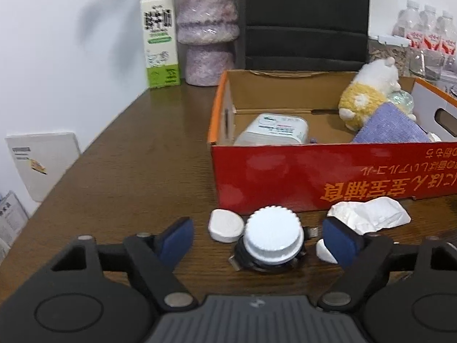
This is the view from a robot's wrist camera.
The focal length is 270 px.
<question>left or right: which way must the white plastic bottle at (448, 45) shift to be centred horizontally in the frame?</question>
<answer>Left.</answer>
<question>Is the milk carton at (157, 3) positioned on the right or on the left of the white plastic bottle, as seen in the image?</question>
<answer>Left.</answer>
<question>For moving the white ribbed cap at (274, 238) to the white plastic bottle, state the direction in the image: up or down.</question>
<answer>Up.</answer>
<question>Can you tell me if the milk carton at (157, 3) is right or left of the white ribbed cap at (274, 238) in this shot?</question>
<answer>Left.</answer>
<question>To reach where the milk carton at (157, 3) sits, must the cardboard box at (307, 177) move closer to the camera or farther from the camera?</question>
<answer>Farther.</answer>
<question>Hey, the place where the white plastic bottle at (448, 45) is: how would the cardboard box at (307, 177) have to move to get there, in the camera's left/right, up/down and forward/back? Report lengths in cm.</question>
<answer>Right 46.3 centimetres, up 30.6 centimetres and forward 33.4 centimetres.</answer>
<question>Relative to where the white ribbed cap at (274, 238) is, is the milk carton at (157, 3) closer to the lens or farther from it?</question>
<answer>Farther.</answer>
